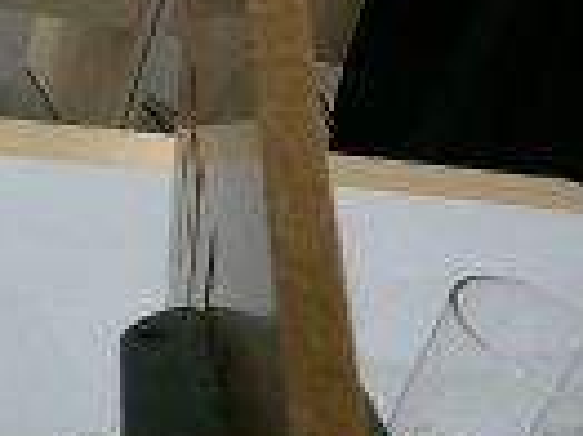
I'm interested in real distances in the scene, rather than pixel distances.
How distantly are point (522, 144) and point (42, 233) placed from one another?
4.657ft

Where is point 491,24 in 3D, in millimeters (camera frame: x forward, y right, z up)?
(1707, 320, 314)

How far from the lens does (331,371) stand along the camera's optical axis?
0.211ft

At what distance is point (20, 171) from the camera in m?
0.491

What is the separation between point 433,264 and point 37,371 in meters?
0.280

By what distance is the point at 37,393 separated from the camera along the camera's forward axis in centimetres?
34.6

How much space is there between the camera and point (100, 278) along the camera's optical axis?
43.3cm

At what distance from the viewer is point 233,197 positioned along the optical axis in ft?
0.296

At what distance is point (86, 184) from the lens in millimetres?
505

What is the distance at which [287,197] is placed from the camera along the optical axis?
0.073m

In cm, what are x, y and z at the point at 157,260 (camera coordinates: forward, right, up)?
(46.5, -6.6, -2.1)

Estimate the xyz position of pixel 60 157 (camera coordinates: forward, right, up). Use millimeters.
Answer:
(566, -138, 36)

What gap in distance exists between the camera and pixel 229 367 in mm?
88

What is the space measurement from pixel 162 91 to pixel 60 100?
376mm

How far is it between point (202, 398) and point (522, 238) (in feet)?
1.929

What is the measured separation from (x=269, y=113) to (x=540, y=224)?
63.7 cm

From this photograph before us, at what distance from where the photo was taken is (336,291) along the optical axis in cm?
6.8

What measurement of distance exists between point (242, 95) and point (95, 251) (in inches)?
14.78
